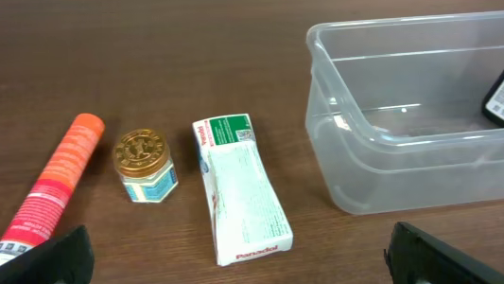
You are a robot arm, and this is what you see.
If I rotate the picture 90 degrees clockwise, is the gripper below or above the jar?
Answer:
Below.
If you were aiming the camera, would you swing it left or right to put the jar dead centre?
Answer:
Left.
